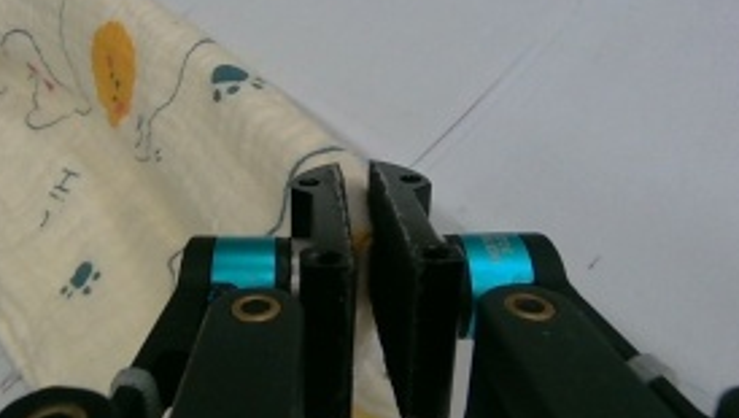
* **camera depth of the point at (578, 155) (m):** 0.181
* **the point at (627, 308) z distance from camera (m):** 0.156
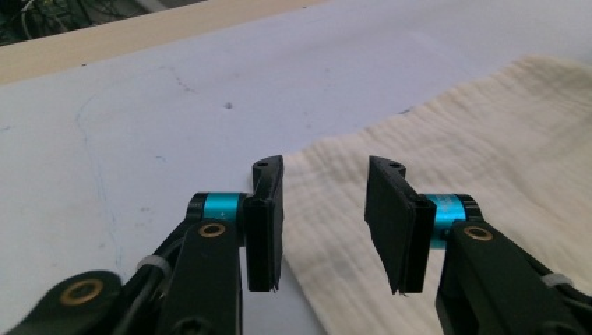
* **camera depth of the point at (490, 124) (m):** 0.221
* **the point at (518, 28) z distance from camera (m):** 0.296
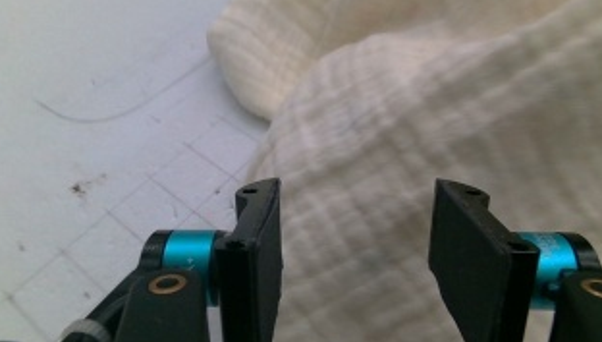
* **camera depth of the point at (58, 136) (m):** 0.175
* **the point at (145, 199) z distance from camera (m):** 0.157
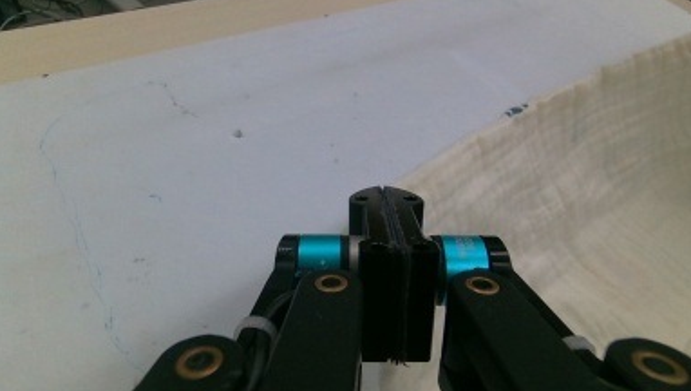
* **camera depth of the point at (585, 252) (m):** 0.214
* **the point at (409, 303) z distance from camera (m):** 0.080
